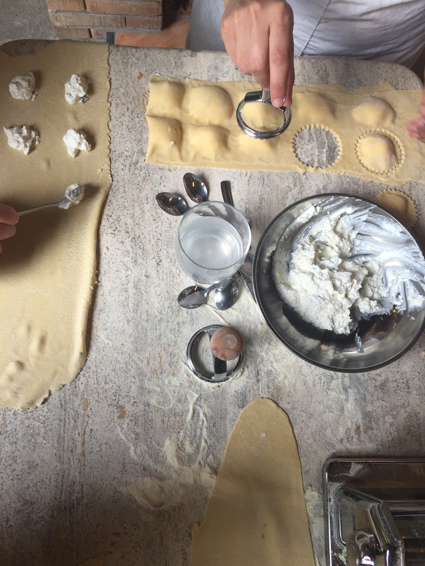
Prompt: How far is the clear drinking glass @ (x=212, y=241) from where the picture was taken?
Response: 46.7 centimeters

Prompt: How far does the wooden handled pastry cutter @ (x=266, y=101) lie from the point of view of this shot?
Response: 50.7 centimeters

Prompt: What's the distance to the round metal cookie cutter @ (x=216, y=360) from the camera position?
Response: 45.9 centimeters

Prompt: what depth is the spoon with ricotta @ (x=65, y=201) at
Response: 48.0 centimeters

Prompt: Checking: how far is the surface at (x=295, y=151) from my camera right now?
Response: 52.8 centimeters

Prompt: Estimate the real-world distance between the surface at (x=295, y=151) and the clear drinking glass @ (x=212, y=241).
Response: 16.9 centimeters

Prompt: Could you estimate how far the surface at (x=394, y=457) is from the camera?
Response: 46.5 centimeters

